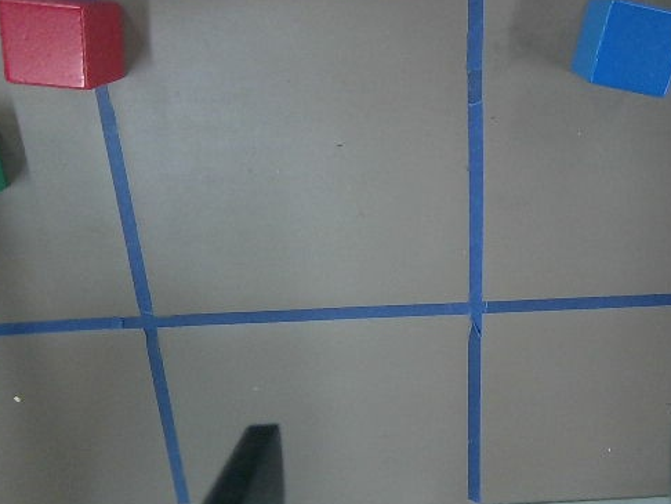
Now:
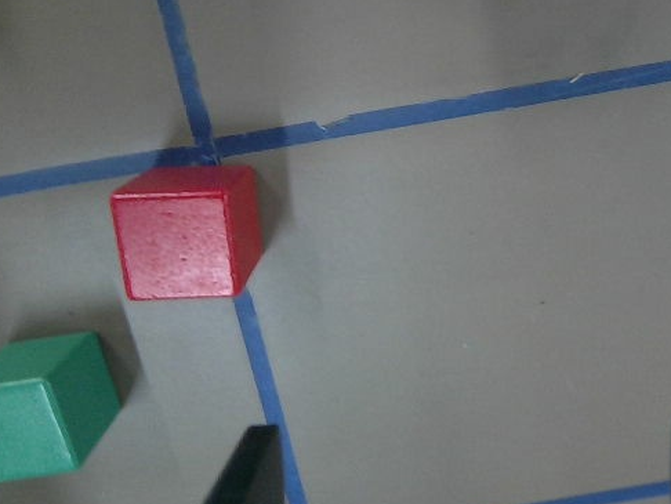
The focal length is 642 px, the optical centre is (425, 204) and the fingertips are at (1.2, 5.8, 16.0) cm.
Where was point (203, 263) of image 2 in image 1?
[63, 60]
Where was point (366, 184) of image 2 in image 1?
[208, 30]
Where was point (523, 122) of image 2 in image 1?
out of view
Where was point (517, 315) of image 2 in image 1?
[320, 152]
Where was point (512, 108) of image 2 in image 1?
out of view
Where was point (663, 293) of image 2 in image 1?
[434, 150]
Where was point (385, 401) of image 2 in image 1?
[214, 208]
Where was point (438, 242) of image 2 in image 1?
[261, 84]
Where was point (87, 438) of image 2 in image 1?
out of view
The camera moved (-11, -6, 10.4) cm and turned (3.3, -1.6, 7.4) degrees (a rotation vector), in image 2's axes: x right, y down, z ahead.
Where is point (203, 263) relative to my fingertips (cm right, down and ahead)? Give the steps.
Match in image 1: (63, 60)
Lens distortion: small
Without the rotation = (63, 60) rotated by (-3.3, 1.6, -7.4) degrees = (77, 145)
Shift in x = 77 - 203 = -126 px
Pixels from centre = 77 - 425 = -348 px
Depth = (focal length * move right - pixels from centre * move ahead) / shift = (642 * (-11) - (-348) * 10.4) / (-126) = (-7062 - (-3619.2)) / (-126) = -3442.8 / (-126) = 27.3 cm
Right of the camera = (x - centre x) * depth / focal length = (203 - 425) * 27.3 / 642 = -9.4 cm
Down from the camera = (y - centre y) * depth / focal length = (263 - 204) * 27.3 / 642 = 2.5 cm
Offset = (right, down, depth) - fingertips = (-9.4, 2.5, 27.3) - (1.2, 5.8, 16.0) = (-10.6, -3.3, 11.3) cm
Would closing now pinch that exact spot? no
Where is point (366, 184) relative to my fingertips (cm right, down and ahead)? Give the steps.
Match in image 1: (208, 30)
Lens distortion: small
Without the rotation = (208, 30) rotated by (-3.3, 1.6, -7.4) degrees = (213, 98)
Shift in x = 213 - 366 = -153 px
Pixels from centre = 213 - 425 = -212 px
Depth = (focal length * move right - pixels from centre * move ahead) / shift = (642 * (-11) - (-212) * 10.4) / (-153) = (-7062 - (-2204.8)) / (-153) = -4857.2 / (-153) = 31.7 cm
Right of the camera = (x - centre x) * depth / focal length = (366 - 425) * 31.7 / 642 = -2.9 cm
Down from the camera = (y - centre y) * depth / focal length = (184 - 204) * 31.7 / 642 = -1.0 cm
Offset = (right, down, depth) - fingertips = (-2.9, -1.0, 31.7) - (1.2, 5.8, 16.0) = (-4.1, -6.8, 15.7) cm
Would closing now pinch that exact spot? no
